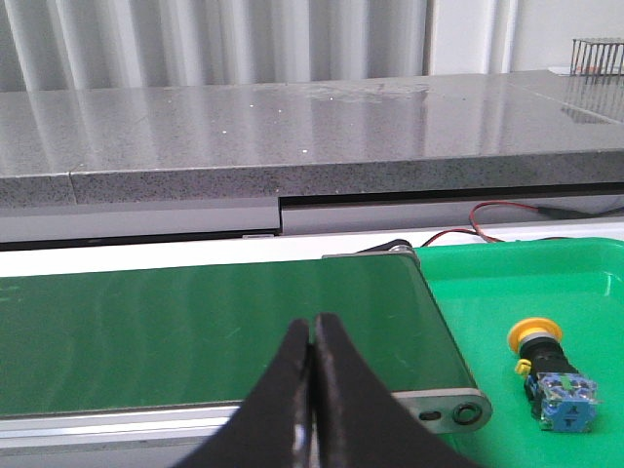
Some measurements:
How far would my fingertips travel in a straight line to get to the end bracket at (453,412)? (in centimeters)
17.2
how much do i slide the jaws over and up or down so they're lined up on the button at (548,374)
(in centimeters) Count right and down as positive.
[+15.0, +13.1]
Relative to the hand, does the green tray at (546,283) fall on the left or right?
right
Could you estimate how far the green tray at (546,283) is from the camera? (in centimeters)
46.5
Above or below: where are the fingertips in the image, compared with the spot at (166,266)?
below
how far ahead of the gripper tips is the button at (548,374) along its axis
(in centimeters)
16.2
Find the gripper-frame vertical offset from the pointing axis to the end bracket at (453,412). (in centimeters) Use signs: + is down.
+11.3
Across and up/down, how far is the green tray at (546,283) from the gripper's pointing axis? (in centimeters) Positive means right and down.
[+22.3, +14.7]
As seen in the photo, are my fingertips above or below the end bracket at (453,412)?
above
